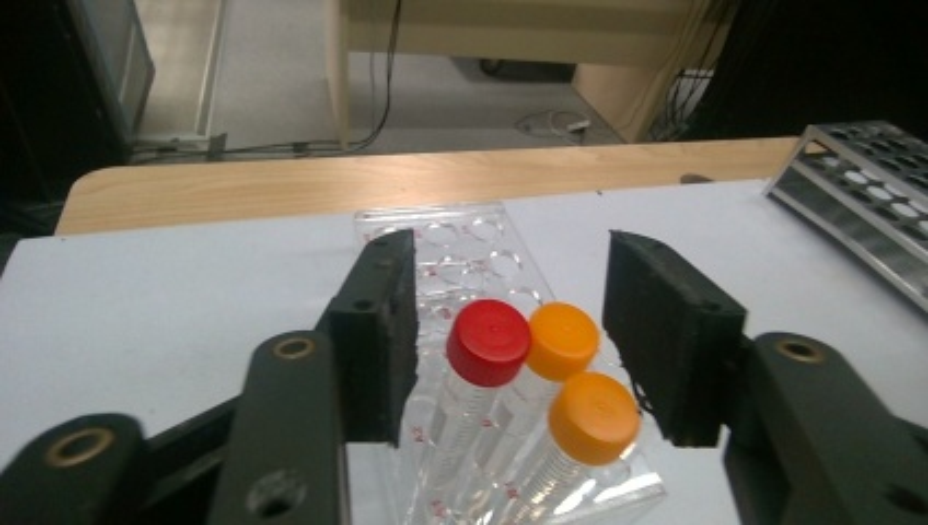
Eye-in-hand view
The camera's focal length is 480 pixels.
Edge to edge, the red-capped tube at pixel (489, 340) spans 19 millimetres.
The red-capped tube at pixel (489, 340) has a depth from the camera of 118 millimetres.
